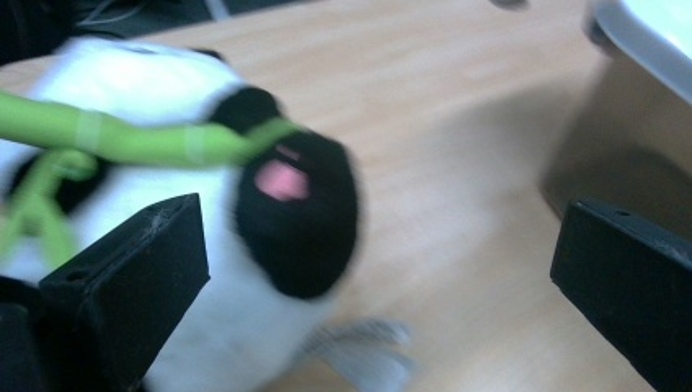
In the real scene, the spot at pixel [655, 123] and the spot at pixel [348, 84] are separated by 0.230 m, point to point.
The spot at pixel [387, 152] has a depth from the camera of 0.284 m.
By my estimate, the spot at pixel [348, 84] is 0.332 m from the camera.
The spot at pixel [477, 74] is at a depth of 0.343 m.
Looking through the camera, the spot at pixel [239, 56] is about 0.355 m away.
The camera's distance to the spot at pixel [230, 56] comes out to 0.355 m.
